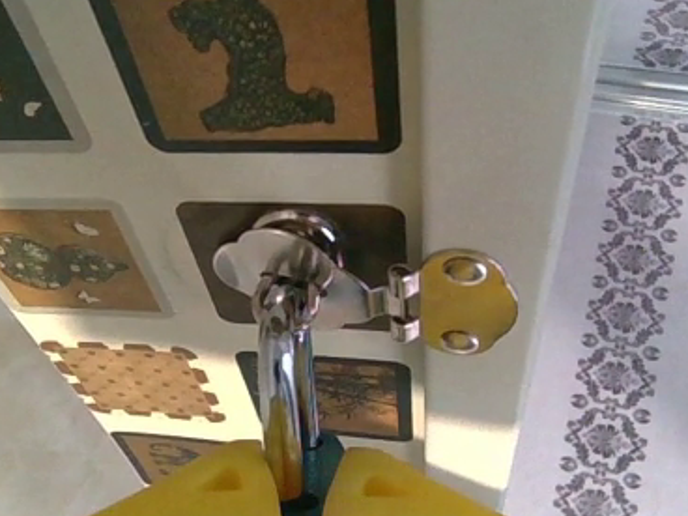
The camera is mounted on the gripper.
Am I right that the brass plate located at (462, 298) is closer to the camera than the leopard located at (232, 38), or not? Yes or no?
no
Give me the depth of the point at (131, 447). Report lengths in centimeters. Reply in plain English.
From where the picture was taken, the point at (131, 447) is about 16.2 centimeters away.
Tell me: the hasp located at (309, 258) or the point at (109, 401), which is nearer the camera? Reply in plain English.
Looking at the hasp located at (309, 258) and the point at (109, 401), the camera sits closer to the hasp located at (309, 258).
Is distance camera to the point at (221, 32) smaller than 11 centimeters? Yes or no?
yes
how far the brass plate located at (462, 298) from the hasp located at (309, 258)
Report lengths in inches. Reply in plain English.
The distance of the brass plate located at (462, 298) from the hasp located at (309, 258) is about 0.7 inches.
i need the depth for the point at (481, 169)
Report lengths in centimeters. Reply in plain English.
The point at (481, 169) appears at a camera distance of 7.3 centimeters.
